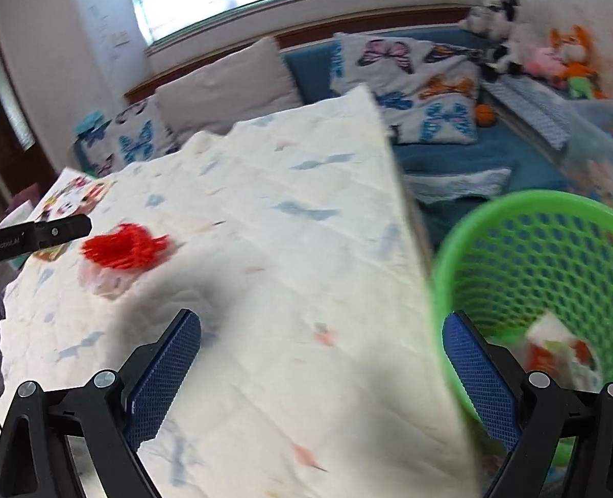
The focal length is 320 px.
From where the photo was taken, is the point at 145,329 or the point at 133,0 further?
the point at 133,0

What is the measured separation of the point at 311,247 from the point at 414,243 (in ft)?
0.330

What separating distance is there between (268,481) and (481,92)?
4.482 ft

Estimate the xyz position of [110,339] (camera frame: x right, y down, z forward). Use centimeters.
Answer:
(-22.0, 10.5, 29.4)

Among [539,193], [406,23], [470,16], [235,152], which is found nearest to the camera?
[539,193]

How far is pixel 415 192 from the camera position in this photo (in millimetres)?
817

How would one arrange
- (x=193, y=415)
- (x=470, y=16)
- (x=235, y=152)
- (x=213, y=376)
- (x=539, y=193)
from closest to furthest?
(x=193, y=415) → (x=213, y=376) → (x=539, y=193) → (x=235, y=152) → (x=470, y=16)

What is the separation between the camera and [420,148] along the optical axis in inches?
38.75

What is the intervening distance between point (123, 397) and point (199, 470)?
16.8 cm

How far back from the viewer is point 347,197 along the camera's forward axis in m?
0.356

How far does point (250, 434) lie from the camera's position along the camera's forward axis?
195 millimetres

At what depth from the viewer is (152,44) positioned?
5.511ft

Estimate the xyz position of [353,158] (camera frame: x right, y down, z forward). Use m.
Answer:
(0.065, -0.123, 0.415)

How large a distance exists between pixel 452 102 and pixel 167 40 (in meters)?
1.857

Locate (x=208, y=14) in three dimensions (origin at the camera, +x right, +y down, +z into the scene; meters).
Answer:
(-0.677, -1.531, 1.579)

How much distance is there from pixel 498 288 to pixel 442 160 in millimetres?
674

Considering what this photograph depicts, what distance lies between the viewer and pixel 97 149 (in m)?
1.294

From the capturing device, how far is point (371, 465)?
0.161 meters

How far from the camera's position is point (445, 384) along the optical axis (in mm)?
183

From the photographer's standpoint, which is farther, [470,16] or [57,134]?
[57,134]

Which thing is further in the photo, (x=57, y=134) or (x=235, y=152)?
(x=57, y=134)

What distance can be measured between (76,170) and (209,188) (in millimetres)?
1689

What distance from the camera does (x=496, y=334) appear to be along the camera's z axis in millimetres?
387
